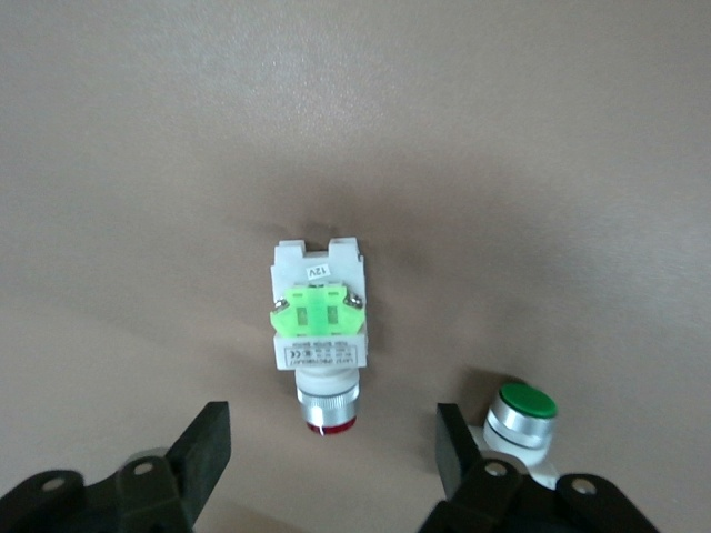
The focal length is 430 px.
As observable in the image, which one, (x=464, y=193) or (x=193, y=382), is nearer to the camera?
(x=464, y=193)

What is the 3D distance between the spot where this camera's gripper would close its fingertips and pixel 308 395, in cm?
2.4

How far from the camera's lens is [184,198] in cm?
18.8

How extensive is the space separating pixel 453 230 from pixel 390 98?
0.061 meters

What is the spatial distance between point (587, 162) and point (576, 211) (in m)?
0.020

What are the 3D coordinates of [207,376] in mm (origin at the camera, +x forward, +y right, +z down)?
(211, -75, 52)

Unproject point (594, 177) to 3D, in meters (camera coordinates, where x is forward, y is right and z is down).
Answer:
(0.179, 0.099, -0.039)

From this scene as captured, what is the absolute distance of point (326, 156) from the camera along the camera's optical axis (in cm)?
18.1

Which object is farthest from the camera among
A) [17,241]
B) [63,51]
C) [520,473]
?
[17,241]

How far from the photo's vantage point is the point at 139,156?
183 mm

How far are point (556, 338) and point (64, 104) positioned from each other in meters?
0.238

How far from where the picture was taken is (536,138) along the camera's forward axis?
0.577ft

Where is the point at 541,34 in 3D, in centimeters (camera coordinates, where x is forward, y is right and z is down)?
(16.6, 7.1, -9.2)

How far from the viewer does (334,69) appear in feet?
0.563

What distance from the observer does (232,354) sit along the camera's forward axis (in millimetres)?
208

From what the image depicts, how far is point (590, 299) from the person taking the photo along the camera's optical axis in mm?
193

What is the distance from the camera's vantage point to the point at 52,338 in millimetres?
208

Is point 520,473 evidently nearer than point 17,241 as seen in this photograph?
Yes

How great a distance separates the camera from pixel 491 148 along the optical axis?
0.583 feet

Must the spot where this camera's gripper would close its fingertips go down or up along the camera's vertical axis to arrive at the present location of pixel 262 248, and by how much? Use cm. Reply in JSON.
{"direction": "up", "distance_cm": 7.3}

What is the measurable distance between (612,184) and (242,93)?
0.520 ft

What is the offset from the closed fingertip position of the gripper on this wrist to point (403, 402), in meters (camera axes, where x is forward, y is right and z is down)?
(0.047, 0.032, 0.002)

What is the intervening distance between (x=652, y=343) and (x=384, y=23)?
18.4 cm

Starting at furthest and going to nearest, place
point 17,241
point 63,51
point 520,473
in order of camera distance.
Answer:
point 17,241, point 63,51, point 520,473

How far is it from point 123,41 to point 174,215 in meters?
0.071

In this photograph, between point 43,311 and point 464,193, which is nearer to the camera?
point 464,193

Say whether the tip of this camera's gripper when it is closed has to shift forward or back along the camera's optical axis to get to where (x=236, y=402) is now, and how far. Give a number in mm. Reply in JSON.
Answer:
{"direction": "forward", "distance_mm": 50}
